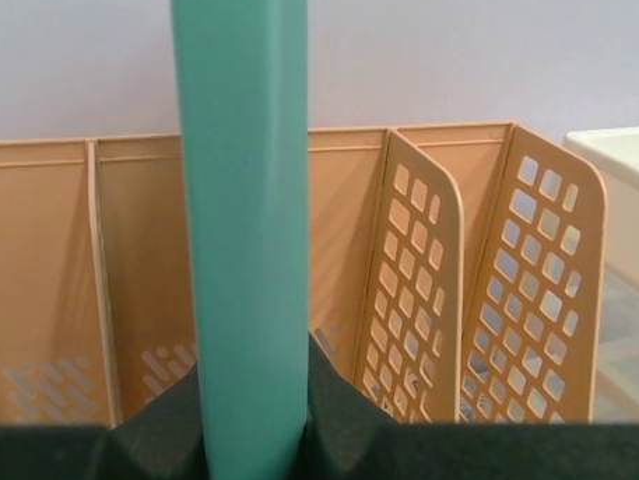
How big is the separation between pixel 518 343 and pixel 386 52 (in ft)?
0.67

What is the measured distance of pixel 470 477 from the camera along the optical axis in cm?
3.3

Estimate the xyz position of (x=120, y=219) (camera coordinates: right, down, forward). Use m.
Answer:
(-0.105, -0.011, 0.311)

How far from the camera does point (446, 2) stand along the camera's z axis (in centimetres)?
39.3

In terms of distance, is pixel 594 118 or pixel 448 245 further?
pixel 594 118

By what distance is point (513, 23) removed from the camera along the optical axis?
418mm

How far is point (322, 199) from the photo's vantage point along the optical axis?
345mm

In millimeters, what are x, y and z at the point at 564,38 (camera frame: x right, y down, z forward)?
(171, -142, 438)

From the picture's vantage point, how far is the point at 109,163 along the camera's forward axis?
11.71 inches

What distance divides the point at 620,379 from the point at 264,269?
13.65 inches

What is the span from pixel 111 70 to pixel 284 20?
1.032 ft

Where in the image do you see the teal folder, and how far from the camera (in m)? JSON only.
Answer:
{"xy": [241, 195], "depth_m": 0.065}

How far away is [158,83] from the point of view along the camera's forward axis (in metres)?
0.35

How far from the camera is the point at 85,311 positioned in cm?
32.9

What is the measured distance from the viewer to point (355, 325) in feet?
1.28

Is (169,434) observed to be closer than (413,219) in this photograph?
Yes

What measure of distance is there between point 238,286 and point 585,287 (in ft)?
0.95

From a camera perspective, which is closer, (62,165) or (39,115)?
(62,165)

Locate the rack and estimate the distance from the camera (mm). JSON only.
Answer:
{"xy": [3, 266], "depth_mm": 304}
